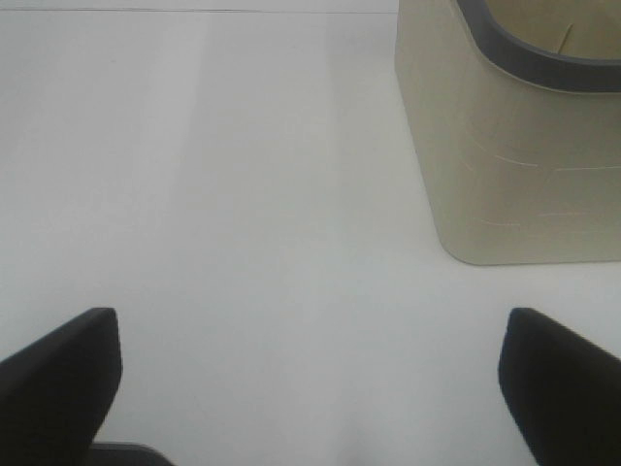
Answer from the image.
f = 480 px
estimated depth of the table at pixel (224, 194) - 0.473 m
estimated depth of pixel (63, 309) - 0.396 m
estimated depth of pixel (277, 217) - 0.454 m
